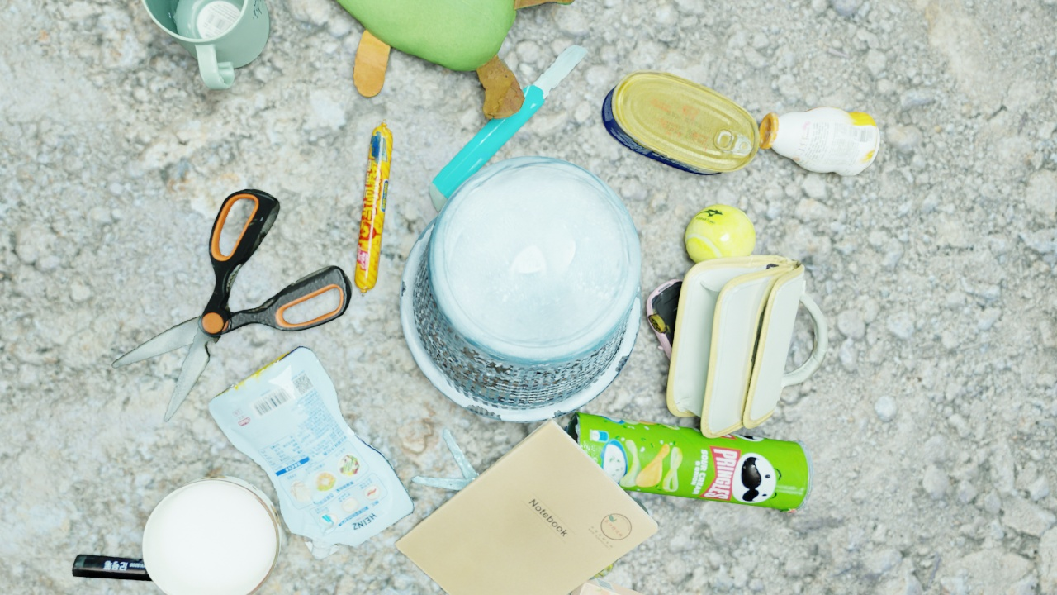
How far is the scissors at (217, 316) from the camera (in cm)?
69.2
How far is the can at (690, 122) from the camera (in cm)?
72.3
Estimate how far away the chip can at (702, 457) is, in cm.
73.3
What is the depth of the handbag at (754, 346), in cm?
71.9
